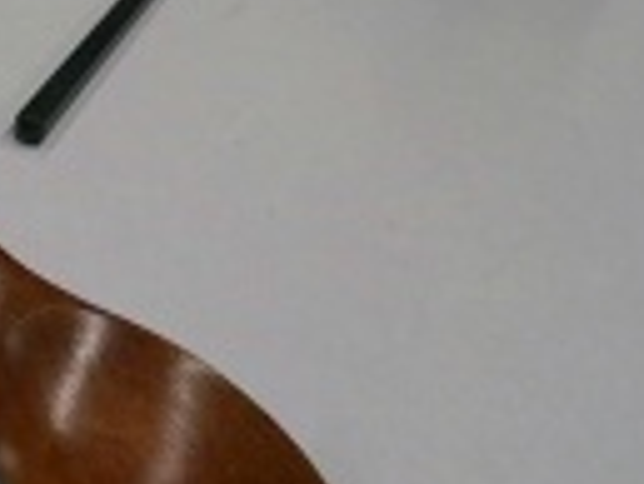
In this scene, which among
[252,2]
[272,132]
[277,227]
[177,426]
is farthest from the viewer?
[252,2]

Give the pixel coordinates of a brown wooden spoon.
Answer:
(52, 341)

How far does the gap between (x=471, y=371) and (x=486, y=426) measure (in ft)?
0.04

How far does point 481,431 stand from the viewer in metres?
0.20

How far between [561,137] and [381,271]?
0.229 ft

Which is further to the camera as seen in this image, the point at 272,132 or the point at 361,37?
the point at 361,37

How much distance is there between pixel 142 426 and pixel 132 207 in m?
0.07

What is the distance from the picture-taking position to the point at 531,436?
7.85 inches

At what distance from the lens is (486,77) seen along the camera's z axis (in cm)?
27.8

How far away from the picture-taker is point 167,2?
26.6 cm

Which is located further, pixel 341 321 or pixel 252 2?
pixel 252 2

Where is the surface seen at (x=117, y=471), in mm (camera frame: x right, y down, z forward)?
(-29, 33, 152)

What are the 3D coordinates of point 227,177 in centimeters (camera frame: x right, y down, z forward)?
(-2.0, -1.3, 22.6)

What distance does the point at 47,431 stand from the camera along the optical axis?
153 mm

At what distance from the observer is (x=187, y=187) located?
0.22 m

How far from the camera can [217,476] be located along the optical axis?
0.512ft

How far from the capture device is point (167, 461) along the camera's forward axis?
15.5 cm

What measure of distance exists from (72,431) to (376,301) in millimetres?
76
